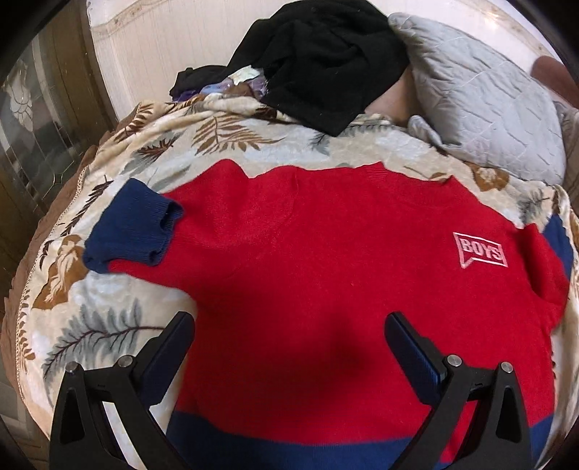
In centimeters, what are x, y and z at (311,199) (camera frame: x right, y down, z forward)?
(2.3, -5.2, 22.3)

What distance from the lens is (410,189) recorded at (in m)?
0.239

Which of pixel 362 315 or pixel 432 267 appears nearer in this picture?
pixel 362 315

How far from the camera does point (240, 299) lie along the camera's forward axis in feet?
0.535

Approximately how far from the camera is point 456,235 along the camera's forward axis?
0.662ft

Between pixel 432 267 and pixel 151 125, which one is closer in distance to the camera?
pixel 432 267

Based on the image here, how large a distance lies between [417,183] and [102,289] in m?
0.402

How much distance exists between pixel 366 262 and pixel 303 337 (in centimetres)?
8.5

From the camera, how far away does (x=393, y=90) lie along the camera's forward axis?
355 millimetres

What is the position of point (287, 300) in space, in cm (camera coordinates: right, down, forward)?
(-0.1, 3.8, 16.3)

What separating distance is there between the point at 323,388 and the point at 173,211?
0.189m

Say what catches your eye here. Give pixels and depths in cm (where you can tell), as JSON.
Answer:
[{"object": "dark wooden cabinet", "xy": [43, 109]}, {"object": "leaf-print blanket", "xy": [109, 325], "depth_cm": 15.4}, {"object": "grey quilted pillow", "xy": [481, 101]}, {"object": "red sweater", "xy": [326, 253], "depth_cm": 18.8}]

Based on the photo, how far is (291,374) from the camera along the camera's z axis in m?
0.134

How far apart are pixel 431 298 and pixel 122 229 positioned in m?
0.294

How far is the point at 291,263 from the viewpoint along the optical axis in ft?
0.593

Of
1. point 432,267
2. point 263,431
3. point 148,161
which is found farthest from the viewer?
point 148,161

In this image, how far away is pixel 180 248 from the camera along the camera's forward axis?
0.177m

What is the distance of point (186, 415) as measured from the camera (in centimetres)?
11.2
